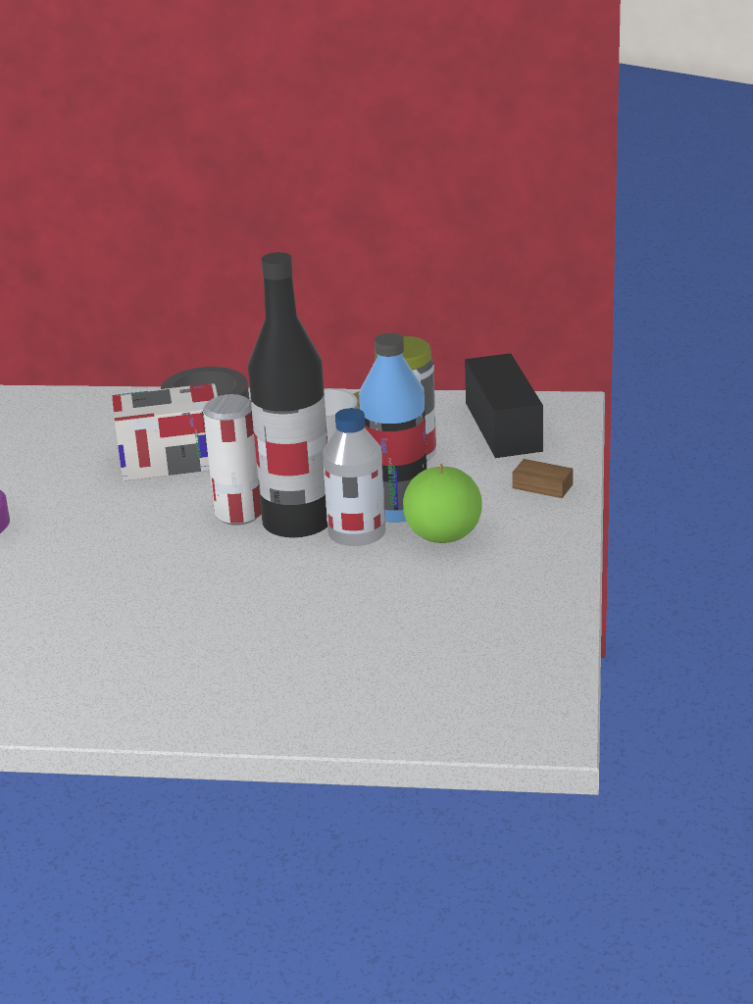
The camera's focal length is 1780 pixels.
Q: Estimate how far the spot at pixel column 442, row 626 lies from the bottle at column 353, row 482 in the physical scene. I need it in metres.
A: Close to 0.19m.
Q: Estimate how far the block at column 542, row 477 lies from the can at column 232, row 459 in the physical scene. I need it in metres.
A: Close to 0.34m.
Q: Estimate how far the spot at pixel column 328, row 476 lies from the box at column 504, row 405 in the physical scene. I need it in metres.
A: Close to 0.26m.
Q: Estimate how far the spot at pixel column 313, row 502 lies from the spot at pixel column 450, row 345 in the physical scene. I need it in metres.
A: Close to 0.71m.
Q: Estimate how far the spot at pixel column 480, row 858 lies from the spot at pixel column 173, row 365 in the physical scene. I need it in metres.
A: Close to 0.83m.
